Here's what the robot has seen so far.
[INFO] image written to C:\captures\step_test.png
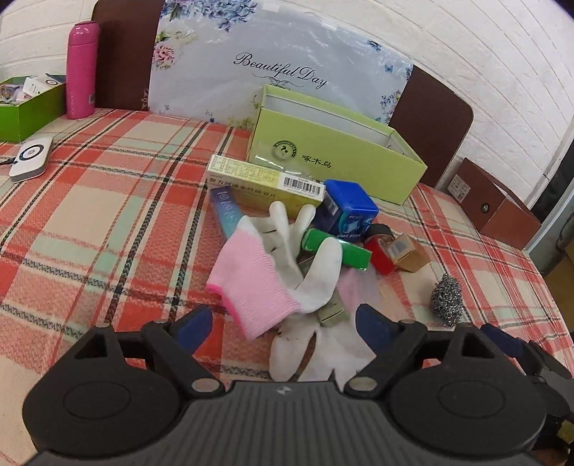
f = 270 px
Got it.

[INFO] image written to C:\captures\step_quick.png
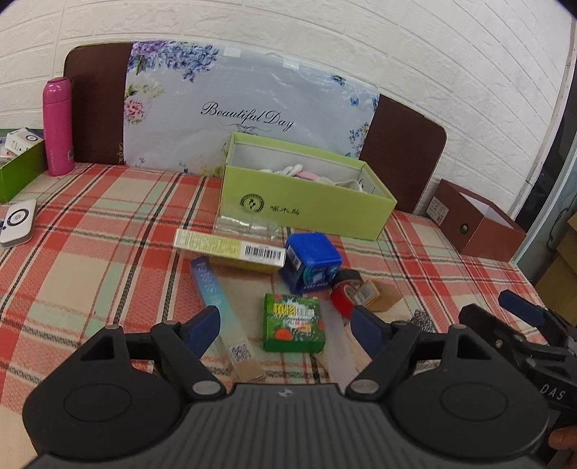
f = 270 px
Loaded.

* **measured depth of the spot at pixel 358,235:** 45.0 cm
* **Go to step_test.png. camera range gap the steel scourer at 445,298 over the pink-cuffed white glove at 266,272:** 7.0 cm
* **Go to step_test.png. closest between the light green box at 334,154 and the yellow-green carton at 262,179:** the yellow-green carton
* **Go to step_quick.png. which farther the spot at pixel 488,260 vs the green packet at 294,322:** the spot at pixel 488,260
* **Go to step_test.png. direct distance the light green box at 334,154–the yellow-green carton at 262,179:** 16.2 cm
